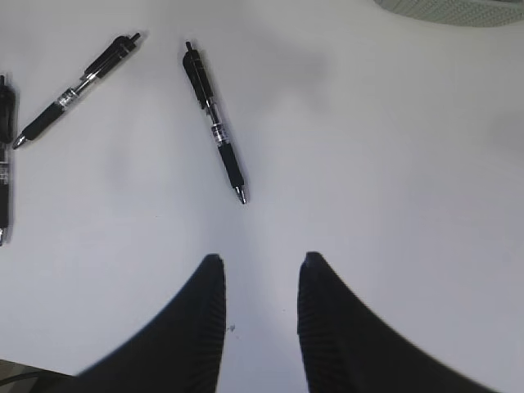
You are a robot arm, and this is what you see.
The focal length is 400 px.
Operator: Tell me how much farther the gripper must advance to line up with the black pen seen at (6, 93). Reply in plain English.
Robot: The gripper's remaining advance to be level with the black pen seen at (6, 93) is 0.255 m.
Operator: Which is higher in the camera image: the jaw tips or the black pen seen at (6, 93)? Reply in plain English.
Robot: The black pen seen at (6, 93) is higher in the camera image.
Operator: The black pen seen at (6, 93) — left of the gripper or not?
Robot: yes
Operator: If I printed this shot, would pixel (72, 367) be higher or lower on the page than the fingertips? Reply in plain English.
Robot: In the shot, pixel (72, 367) appears lower than the fingertips.
